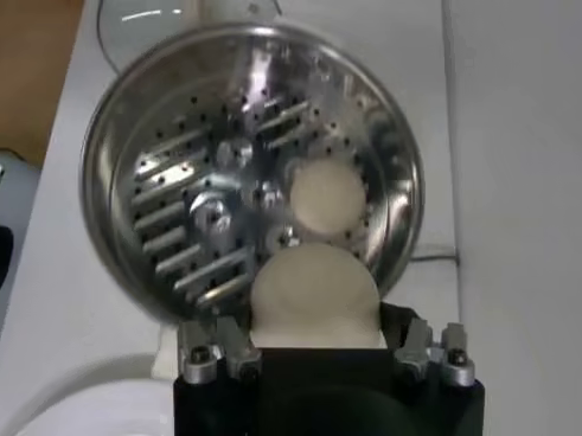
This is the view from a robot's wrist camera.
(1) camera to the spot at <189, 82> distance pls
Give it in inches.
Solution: It's roughly 16.3 in from the lens.
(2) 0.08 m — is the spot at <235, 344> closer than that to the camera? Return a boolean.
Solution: False
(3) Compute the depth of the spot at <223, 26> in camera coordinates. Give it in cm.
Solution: Roughly 36.9 cm from the viewpoint.
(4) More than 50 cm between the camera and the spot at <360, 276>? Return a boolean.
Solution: False
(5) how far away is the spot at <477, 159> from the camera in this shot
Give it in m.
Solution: I'd estimate 0.580 m.
